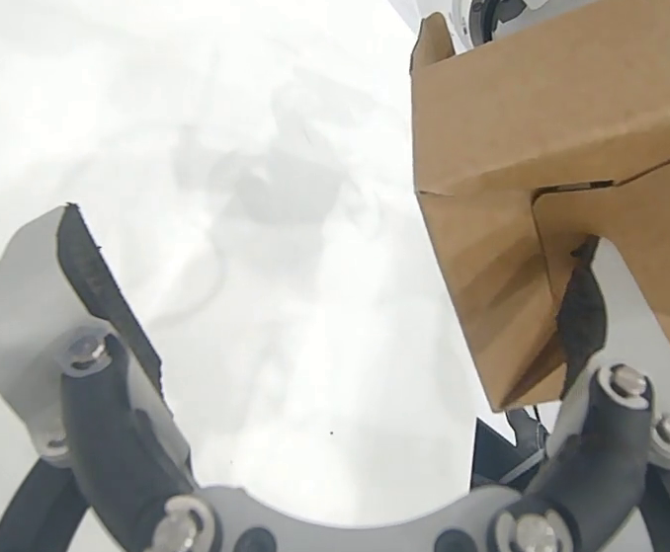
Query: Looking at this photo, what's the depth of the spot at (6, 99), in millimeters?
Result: About 269 millimeters
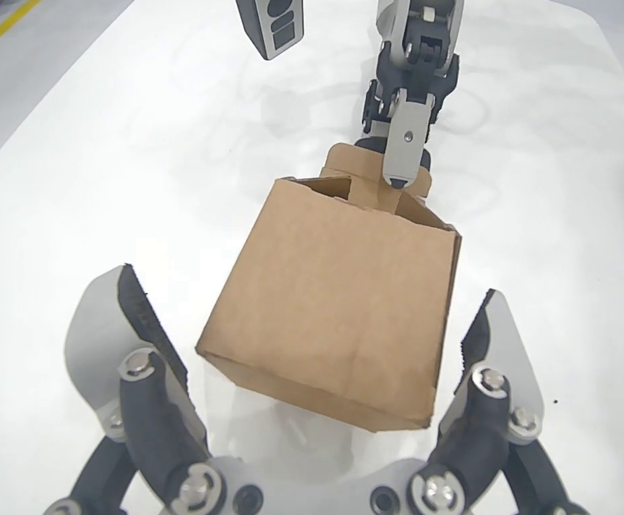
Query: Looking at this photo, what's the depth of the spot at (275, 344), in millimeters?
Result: About 104 millimeters
